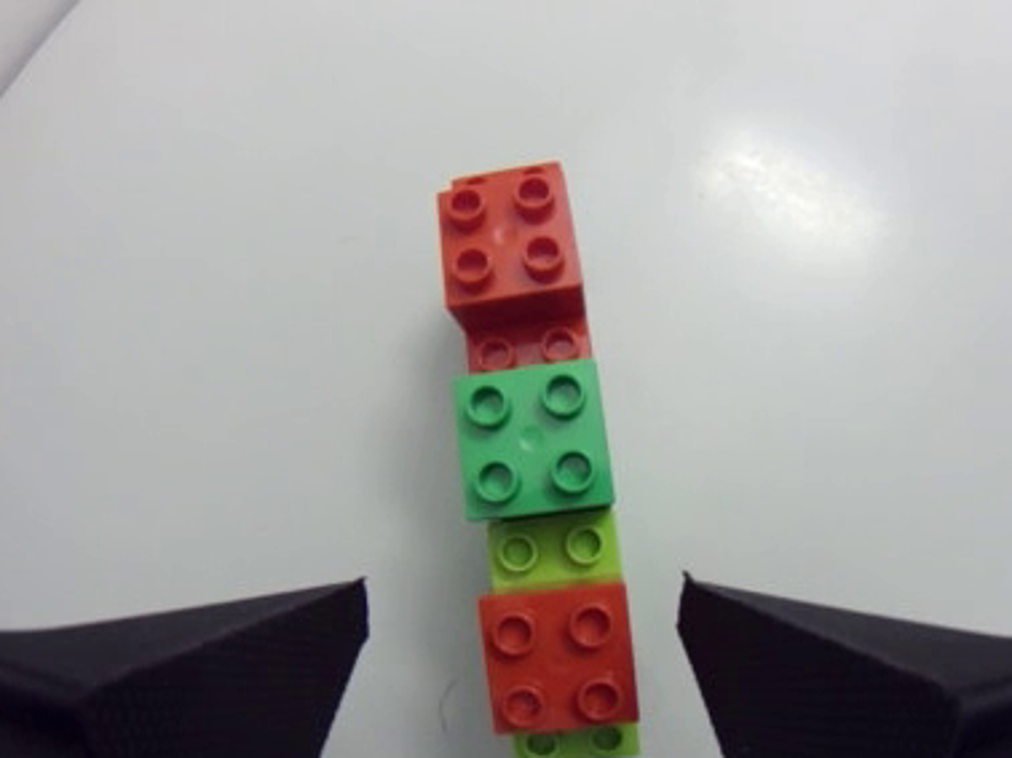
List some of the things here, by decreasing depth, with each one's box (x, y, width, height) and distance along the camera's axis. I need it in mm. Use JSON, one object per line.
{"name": "green toy brick", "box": [487, 509, 134, 83], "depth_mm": 135}
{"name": "red toy brick", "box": [439, 163, 150, 209], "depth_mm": 133}
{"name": "lime green toy brick", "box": [452, 359, 161, 161], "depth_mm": 127}
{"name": "red toy brick", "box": [479, 581, 158, 153], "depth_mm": 127}

